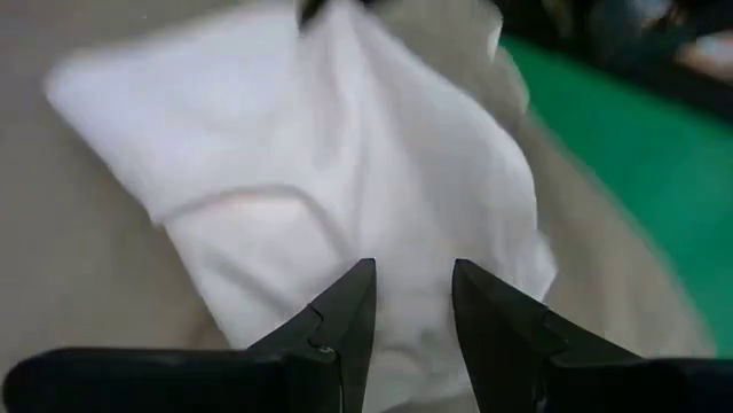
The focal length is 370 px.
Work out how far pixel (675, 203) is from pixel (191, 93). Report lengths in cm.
30.6 centimeters

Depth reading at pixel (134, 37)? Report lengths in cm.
15.0 centimeters

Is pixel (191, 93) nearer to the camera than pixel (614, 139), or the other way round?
Pixel (191, 93)

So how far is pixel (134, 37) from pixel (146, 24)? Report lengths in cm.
0.9 centimeters

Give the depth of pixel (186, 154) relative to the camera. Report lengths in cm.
11.2 centimeters

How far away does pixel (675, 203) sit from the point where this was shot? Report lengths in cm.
25.6 centimeters

